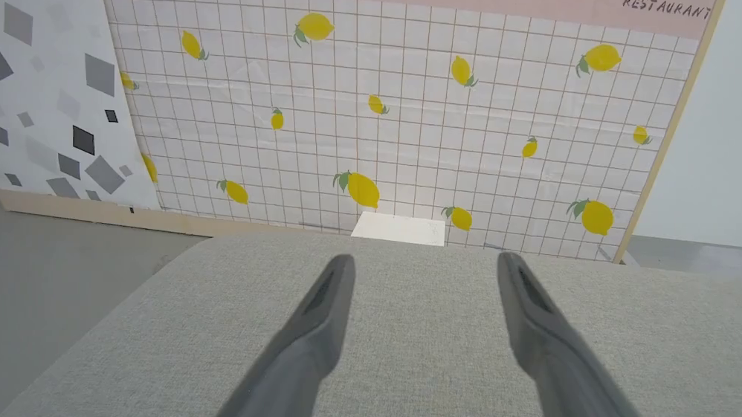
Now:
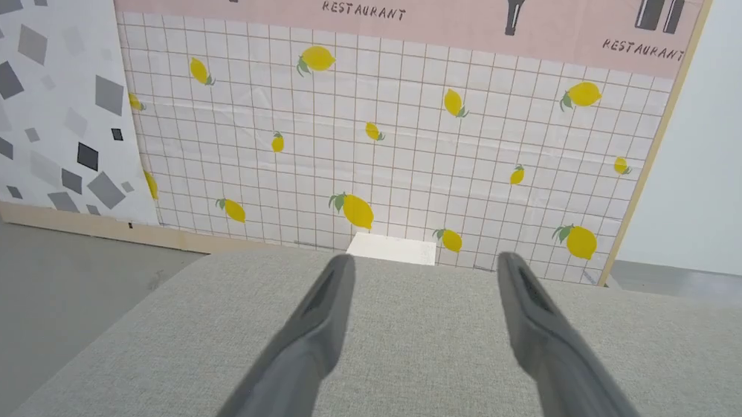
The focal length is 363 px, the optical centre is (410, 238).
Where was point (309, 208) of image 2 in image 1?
[313, 188]
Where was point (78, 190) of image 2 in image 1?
[76, 175]
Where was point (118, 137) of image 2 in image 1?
[113, 118]
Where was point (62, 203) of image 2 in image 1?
[61, 189]
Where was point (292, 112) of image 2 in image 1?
[291, 86]
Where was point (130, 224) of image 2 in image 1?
[131, 209]
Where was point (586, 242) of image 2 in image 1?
[602, 217]
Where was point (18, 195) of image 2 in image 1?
[17, 182]
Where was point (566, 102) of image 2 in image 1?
[582, 68]
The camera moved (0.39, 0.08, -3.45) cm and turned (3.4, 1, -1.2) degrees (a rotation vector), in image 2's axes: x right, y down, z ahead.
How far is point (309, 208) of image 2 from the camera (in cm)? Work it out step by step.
Same point in image 1: (313, 188)
Lens distortion: small
With the camera's turn undone = (313, 188) rotated by (-3.4, -1, 1.2) degrees = (308, 208)
Parallax in x = 308 - 309 = -1 px, too small to triangulate
Depth: about 97.7 cm
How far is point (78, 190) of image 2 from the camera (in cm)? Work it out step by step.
Same point in image 1: (76, 175)
Lens distortion: too large to triangulate
Depth: about 102.1 cm
